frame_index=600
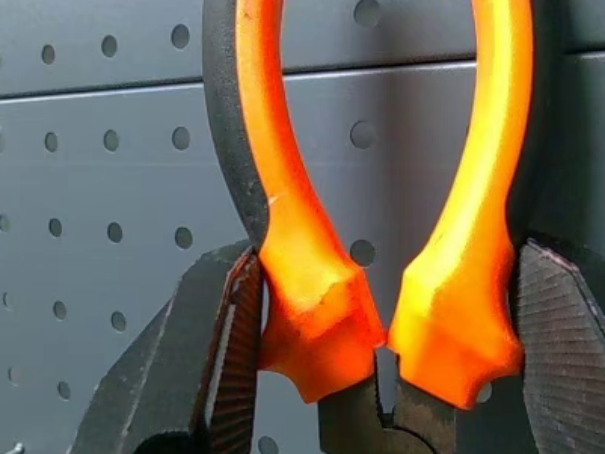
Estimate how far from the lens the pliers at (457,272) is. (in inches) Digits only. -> 3.3
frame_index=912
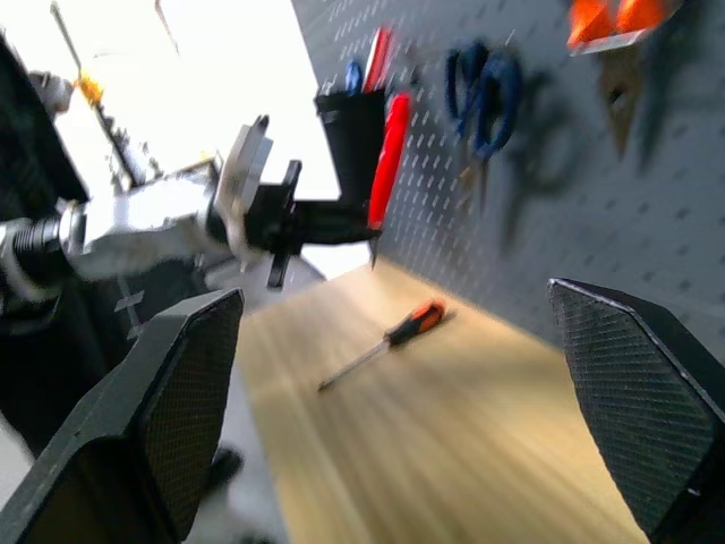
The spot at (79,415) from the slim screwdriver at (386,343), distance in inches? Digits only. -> 19.5
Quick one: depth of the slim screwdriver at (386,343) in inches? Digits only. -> 21.5
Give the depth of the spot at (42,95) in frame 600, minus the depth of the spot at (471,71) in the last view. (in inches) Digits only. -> -5.6
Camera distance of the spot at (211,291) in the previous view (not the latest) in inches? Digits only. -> 3.0
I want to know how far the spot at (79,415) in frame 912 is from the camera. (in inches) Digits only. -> 2.4
